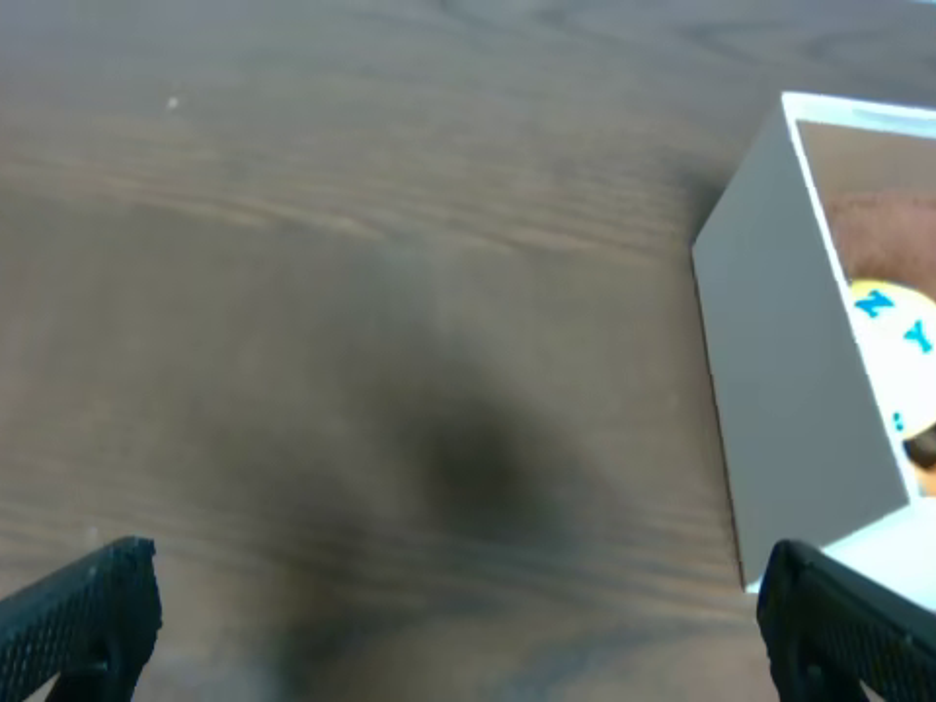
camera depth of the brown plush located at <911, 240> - 25.5 cm
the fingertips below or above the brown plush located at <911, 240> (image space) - Below
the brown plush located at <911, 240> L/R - Right
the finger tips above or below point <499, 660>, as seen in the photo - Above
